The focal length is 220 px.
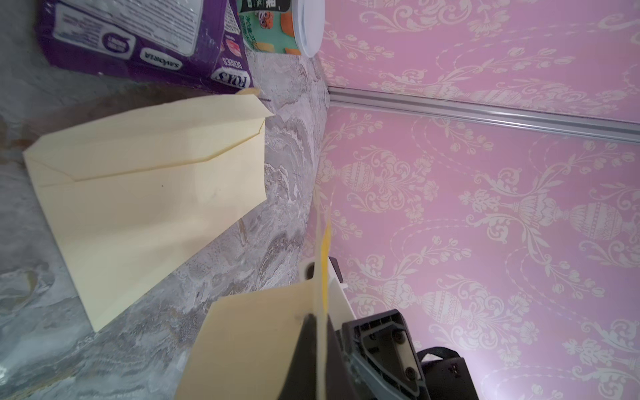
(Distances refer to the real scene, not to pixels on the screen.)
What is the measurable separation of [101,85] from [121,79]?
0.012 m

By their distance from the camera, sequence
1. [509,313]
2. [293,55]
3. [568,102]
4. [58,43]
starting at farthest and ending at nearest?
[509,313] → [568,102] → [293,55] → [58,43]

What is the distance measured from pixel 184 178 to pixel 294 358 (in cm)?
17.1

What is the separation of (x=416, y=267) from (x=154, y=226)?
2.006ft

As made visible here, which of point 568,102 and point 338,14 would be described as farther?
point 568,102

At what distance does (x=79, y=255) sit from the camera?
12.9cm

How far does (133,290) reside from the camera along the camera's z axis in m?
0.164

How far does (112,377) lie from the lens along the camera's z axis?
0.162 meters

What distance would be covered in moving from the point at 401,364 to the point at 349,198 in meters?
0.516

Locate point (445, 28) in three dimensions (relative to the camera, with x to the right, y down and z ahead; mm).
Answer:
(201, -248, 353)

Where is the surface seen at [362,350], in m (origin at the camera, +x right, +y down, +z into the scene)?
(0.025, 0.079, 0.124)

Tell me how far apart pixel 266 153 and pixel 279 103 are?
7.5cm

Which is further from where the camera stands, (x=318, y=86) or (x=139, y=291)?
(x=318, y=86)

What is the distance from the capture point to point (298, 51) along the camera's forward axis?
8.77 inches

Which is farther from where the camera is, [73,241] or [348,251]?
[348,251]

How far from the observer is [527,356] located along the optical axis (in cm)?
55.1

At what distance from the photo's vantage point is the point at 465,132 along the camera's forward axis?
1.925 ft

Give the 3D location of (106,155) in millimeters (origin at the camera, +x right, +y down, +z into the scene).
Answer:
(-126, -23, 133)

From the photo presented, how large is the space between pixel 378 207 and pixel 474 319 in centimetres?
35.8

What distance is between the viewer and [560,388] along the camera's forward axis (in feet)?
1.755

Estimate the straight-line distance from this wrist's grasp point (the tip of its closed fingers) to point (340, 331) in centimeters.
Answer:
6.3

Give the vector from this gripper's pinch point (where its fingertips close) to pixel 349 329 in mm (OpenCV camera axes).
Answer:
(18, 18, 29)

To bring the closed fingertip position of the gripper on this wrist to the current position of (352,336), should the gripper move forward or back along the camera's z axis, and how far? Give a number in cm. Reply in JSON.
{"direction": "forward", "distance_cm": 2.8}

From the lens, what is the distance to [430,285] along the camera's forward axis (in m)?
0.602

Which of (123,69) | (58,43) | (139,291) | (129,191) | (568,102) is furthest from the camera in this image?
(568,102)

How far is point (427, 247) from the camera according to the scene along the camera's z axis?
1.985ft

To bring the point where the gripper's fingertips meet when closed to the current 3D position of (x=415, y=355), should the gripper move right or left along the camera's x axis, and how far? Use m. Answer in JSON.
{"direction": "right", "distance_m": 0.068}
